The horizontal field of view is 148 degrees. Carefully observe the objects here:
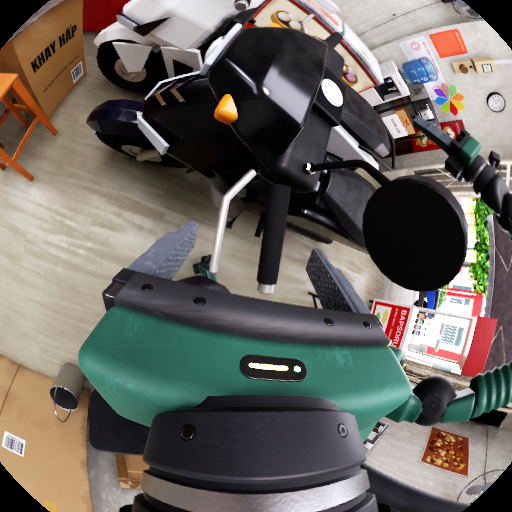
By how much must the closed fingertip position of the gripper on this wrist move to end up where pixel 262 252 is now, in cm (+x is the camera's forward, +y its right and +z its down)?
(11.7, 1.2, 0.4)

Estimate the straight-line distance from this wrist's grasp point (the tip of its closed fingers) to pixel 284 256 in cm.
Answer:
133.1

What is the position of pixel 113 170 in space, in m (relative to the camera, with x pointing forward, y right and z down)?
(0.822, -0.785, -0.471)

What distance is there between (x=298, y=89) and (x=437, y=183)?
0.211 metres

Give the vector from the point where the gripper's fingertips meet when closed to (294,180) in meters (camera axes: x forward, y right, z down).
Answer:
(0.079, 0.057, -0.099)

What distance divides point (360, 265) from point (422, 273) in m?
2.344

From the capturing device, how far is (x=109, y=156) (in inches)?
31.28

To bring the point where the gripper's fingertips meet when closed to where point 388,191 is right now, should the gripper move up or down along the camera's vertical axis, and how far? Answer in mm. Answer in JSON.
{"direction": "up", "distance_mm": 43}

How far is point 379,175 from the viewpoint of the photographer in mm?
147

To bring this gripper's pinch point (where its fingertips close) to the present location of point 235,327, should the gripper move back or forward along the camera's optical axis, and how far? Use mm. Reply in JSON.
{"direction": "back", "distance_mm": 125}

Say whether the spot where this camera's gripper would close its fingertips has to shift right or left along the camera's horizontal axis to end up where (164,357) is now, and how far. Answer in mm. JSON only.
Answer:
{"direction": "left", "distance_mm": 22}

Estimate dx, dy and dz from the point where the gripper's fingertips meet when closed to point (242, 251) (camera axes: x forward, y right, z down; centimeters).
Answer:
(111.5, -8.7, -2.1)

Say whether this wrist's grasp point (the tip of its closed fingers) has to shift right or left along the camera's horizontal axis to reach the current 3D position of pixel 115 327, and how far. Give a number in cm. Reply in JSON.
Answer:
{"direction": "left", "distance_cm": 3.9}

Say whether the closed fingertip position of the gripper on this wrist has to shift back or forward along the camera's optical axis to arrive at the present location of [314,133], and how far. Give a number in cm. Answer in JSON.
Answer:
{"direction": "forward", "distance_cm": 6.9}

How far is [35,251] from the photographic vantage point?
59.1cm

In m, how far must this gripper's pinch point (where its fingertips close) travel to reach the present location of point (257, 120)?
0.168

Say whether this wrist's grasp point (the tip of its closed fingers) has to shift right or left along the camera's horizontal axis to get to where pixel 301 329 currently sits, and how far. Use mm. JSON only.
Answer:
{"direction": "right", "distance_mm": 18}

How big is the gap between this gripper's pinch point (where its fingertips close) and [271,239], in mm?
110

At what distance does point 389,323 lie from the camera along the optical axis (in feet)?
6.653

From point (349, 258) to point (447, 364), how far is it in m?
12.463
